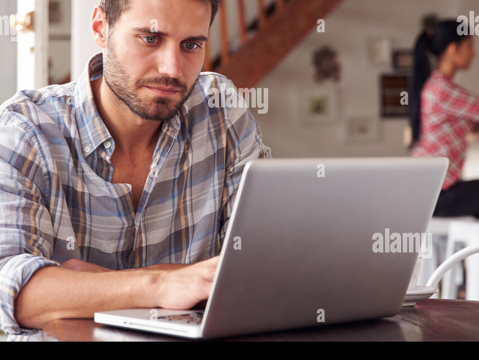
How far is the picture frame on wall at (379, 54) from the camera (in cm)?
660.2
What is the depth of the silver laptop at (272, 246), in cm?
86.8
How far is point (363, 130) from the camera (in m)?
6.594
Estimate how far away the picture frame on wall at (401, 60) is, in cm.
663.3
